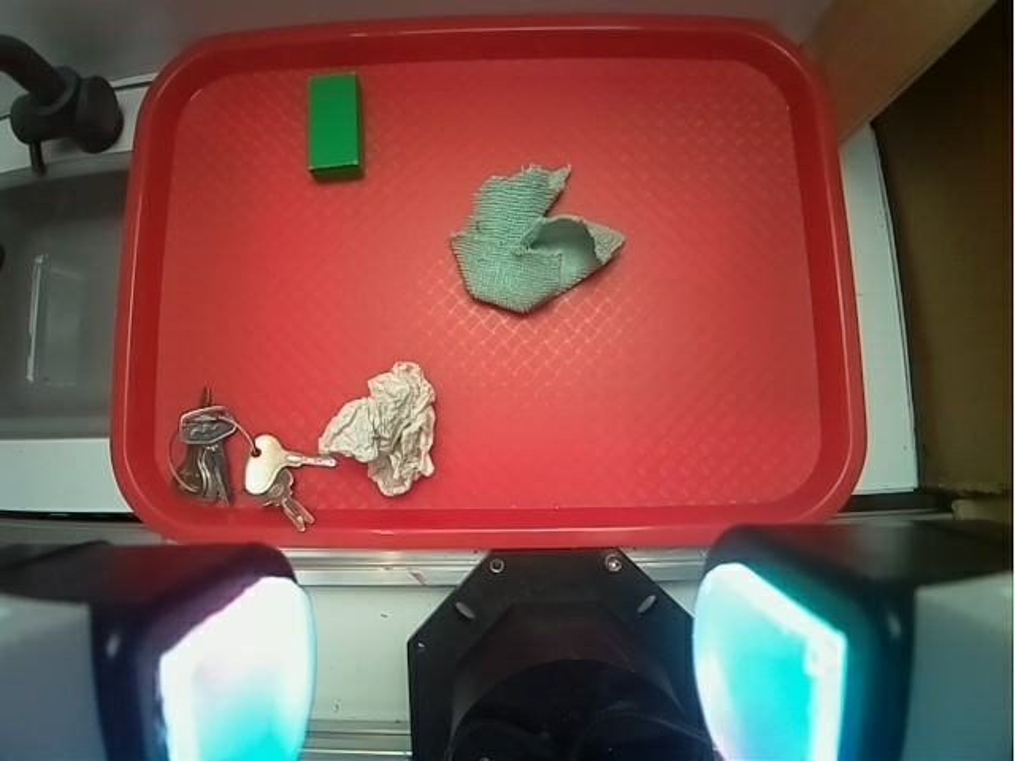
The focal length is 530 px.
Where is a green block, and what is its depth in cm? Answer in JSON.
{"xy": [335, 126], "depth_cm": 30.9}
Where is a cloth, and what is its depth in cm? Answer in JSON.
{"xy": [524, 256], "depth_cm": 29.9}
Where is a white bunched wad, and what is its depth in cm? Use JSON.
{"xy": [389, 425], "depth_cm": 28.6}
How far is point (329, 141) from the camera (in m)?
0.308
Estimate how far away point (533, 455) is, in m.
0.295
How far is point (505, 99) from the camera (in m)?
0.316
